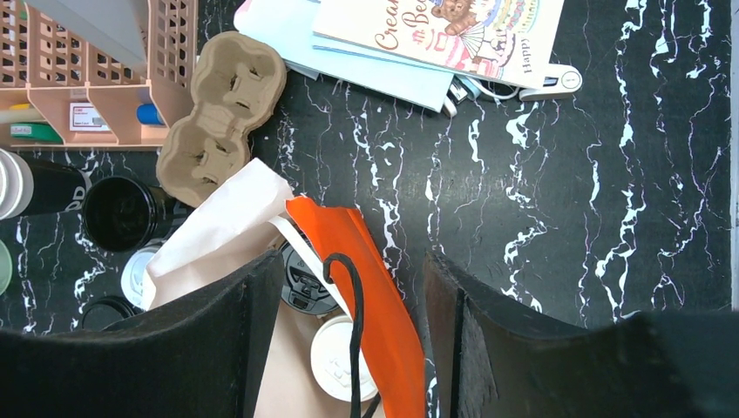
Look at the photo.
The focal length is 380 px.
(1) How far must the jaws travel forward to reach the level of the white-lidded cup at (329,347), in centimeters?
Solution: 6.1
(2) Looking at the image, does the white-lidded cup at (329,347) sit to the right of the end effector? Write 1 for yes and 0 for no.
Solution: 0
